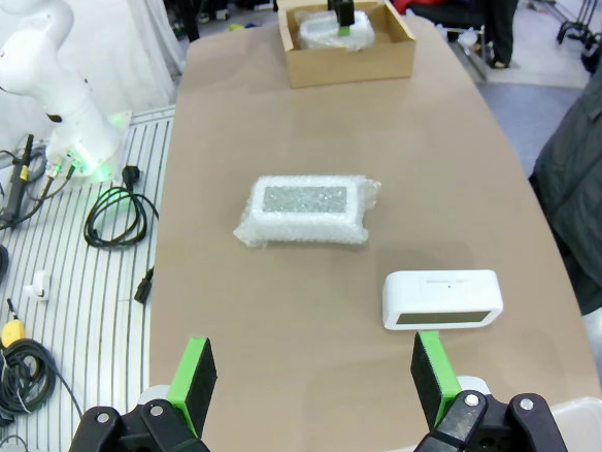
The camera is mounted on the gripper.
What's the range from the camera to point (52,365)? 54.1 centimeters, roughly.
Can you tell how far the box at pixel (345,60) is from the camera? The camera is 63.9 centimeters from the box at pixel (345,60).
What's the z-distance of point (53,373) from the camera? Looks like 54.6 centimeters.
